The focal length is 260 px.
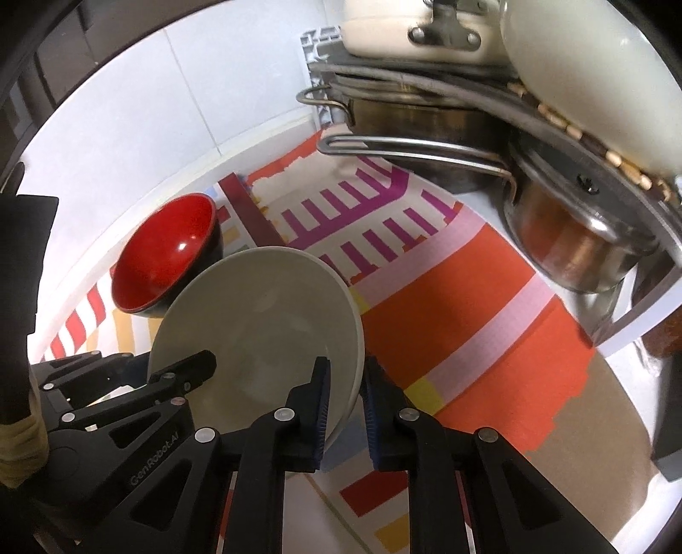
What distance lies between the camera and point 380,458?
0.213ft

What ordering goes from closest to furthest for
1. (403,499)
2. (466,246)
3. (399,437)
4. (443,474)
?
(443,474), (399,437), (403,499), (466,246)

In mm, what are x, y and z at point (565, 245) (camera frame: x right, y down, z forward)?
(161, -35, 140)

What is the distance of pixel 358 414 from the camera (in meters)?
0.153

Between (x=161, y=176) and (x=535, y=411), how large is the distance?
43.8 cm

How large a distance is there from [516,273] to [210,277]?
0.749 feet

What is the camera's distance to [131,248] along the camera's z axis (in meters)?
0.190

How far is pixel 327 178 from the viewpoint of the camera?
0.908ft

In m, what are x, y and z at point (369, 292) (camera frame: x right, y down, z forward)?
(0.018, -0.001, 0.197)

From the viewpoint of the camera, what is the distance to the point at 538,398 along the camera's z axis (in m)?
0.135

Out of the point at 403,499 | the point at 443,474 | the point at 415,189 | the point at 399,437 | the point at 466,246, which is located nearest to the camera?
the point at 443,474

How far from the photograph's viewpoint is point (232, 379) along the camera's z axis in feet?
0.517

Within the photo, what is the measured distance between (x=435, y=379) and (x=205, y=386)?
150 mm

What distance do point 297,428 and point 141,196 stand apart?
0.338 meters

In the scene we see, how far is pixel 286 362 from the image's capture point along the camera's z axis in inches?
6.27

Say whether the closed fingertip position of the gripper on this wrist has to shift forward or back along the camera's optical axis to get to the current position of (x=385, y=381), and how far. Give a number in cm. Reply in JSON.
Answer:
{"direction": "back", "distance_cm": 3.1}

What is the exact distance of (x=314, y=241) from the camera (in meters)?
0.230

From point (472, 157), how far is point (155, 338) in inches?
10.25

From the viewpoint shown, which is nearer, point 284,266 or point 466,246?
point 284,266

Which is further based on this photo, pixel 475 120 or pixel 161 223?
pixel 161 223

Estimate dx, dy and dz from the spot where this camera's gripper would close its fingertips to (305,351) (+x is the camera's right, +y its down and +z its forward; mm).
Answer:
(-25, -1, 28)

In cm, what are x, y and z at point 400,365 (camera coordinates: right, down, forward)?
(3.7, 4.7, 16.6)

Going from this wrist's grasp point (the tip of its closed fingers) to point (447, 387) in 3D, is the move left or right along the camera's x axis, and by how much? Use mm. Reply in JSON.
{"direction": "right", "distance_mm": 65}

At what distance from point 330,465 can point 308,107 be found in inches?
15.29

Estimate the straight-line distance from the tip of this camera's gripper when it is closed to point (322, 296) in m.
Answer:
0.039

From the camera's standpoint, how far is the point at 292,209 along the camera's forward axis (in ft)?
0.848
